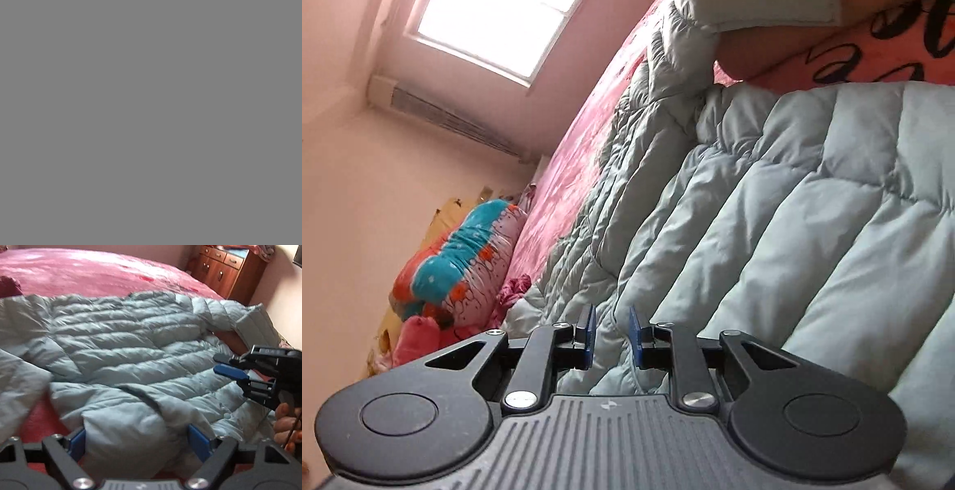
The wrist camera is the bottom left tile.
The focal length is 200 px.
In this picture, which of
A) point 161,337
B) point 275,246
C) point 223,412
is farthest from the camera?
point 275,246

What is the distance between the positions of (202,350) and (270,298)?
1661 mm

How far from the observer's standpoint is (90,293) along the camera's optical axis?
534mm

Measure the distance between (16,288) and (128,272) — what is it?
608 millimetres

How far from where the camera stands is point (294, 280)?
49.18 inches

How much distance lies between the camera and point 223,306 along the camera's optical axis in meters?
0.492

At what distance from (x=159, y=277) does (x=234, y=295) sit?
1.126 metres

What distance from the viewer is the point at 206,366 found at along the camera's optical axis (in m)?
0.338

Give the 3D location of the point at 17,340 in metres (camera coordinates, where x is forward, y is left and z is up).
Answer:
(0.254, 0.204, 0.045)

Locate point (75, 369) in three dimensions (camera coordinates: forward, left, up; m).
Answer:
(0.242, 0.097, -0.001)

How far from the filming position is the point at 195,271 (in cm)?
217.0

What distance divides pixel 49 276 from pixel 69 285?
0.413 ft

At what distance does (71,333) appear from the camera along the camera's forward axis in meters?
0.309

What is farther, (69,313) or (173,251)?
(173,251)

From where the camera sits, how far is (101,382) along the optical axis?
0.795 ft

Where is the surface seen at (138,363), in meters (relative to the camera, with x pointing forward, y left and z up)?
(0.289, 0.018, 0.007)

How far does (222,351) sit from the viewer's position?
0.404 m

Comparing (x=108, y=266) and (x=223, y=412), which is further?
(x=108, y=266)

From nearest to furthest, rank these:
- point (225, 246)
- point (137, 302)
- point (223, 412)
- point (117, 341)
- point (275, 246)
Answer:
point (223, 412), point (117, 341), point (137, 302), point (275, 246), point (225, 246)

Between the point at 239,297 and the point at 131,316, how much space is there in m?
1.697

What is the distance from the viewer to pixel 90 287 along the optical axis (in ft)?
1.867

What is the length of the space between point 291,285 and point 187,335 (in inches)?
62.63

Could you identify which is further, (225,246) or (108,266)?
(225,246)
